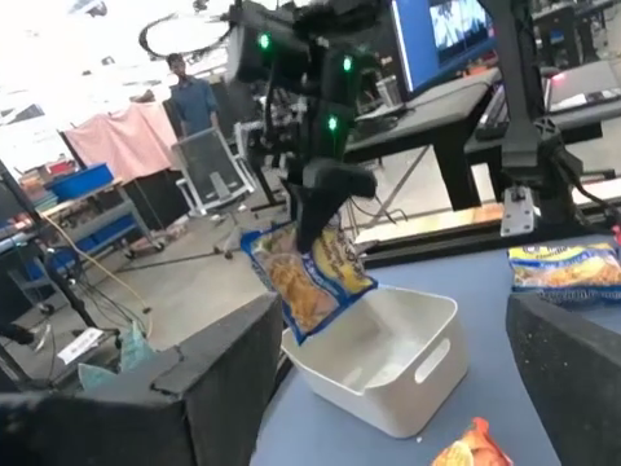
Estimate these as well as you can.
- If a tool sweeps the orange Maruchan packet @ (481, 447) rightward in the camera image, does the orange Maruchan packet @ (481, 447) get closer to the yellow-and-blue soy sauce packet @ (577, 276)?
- yes
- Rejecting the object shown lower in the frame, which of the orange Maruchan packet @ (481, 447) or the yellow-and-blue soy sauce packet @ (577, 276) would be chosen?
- the yellow-and-blue soy sauce packet
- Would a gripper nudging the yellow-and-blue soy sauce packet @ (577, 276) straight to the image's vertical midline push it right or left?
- left
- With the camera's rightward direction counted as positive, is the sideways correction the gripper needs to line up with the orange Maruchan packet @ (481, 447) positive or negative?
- positive
